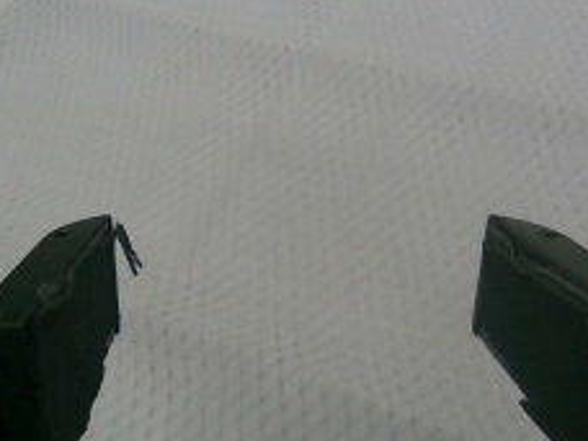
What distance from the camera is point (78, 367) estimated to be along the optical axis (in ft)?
0.260

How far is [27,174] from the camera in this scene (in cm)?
25.0

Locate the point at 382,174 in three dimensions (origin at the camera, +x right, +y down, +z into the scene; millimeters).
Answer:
(37, -20, 244)

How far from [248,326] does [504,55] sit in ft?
0.615

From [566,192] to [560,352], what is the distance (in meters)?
0.180

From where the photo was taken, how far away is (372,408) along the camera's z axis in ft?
0.628

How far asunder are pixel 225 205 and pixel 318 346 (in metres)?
0.072

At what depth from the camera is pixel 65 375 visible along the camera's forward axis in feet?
0.246

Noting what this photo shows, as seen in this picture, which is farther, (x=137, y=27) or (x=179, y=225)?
(x=137, y=27)

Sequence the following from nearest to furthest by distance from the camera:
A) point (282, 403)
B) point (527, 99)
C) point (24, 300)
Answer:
point (24, 300)
point (282, 403)
point (527, 99)

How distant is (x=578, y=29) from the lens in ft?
0.954

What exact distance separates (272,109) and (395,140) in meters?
0.059

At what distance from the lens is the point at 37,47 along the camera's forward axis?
0.301m

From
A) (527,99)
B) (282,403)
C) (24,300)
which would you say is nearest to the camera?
(24,300)

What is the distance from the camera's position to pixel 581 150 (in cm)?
25.3

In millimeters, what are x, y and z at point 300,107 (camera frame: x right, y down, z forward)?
(3, -54, 266)

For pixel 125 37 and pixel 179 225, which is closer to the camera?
pixel 179 225

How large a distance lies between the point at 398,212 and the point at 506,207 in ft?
0.147

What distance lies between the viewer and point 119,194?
24.0cm

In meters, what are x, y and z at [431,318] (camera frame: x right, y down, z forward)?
(0.051, 0.036, 0.212)

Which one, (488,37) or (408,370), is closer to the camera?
(408,370)

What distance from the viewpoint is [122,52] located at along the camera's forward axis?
0.292m

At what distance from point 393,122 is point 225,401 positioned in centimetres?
14.6
